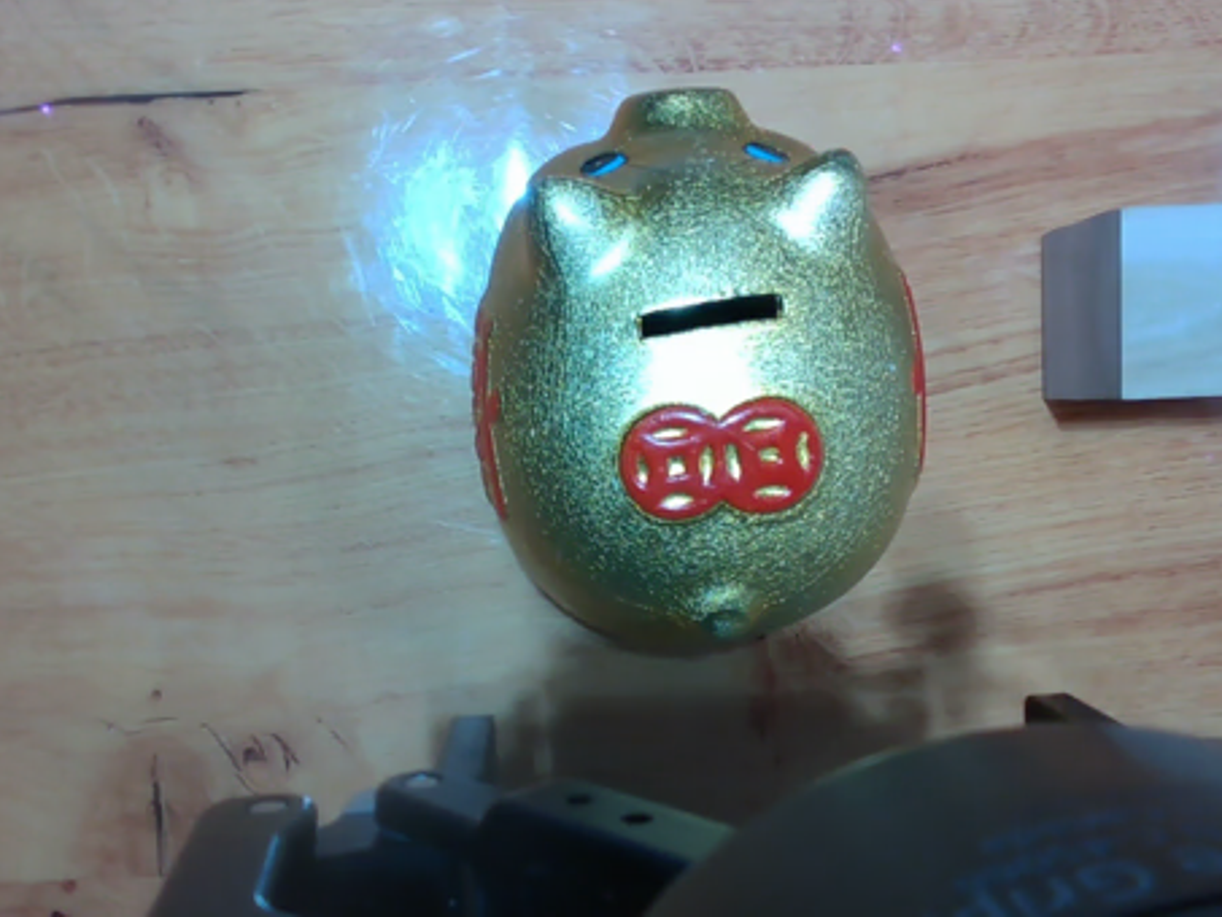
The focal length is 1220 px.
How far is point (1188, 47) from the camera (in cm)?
41.5
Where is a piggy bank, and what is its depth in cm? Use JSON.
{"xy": [700, 408], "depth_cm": 30.3}
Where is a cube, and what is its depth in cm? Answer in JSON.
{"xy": [1185, 303], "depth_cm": 36.5}
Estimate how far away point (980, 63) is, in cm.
41.7
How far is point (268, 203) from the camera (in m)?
0.425
